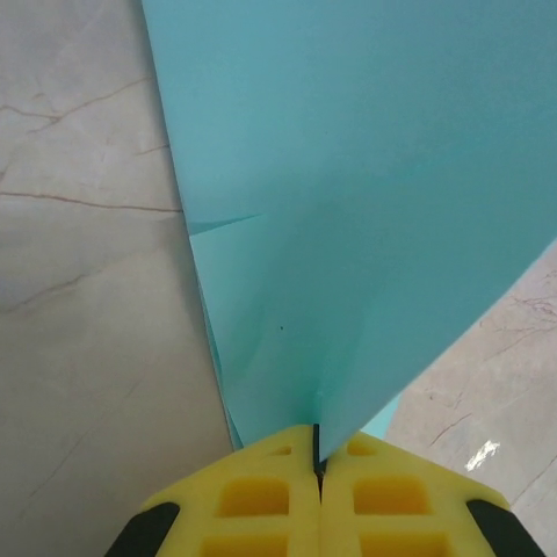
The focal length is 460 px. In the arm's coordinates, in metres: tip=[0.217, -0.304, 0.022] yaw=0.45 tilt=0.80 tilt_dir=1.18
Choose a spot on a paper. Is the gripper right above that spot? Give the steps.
Paper: pixel (417, 174)
Spot straight below the gripper: (304, 445)
Error right in the image ≈ 0.027 m
Error up in the image ≈ 0.061 m
Image right, in the arm's axes = (cos(yaw), sin(yaw)) = (cos(0.45), sin(0.45)) = (0.900, 0.435)
Image up, in the arm's axes = (-sin(yaw), cos(yaw)) = (-0.435, 0.900)
Move = error right · image right + error up · image up = 0.027 · (0.900, 0.435) + 0.061 · (-0.435, 0.900) = (-0.002, 0.067) m
Target = tip + move = (0.217, -0.304) + (-0.002, 0.067) = (0.215, -0.237) m
Distance to move = √((-0.002)² + 0.067²) = 0.067 m
Lined up (within 0.02 m)? 0.067 ≥ 0.02, so no
